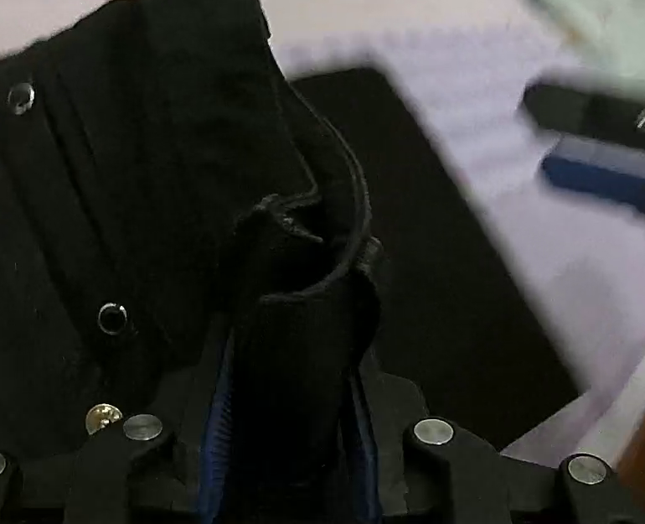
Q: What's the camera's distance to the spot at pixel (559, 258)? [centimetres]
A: About 27.6 centimetres.
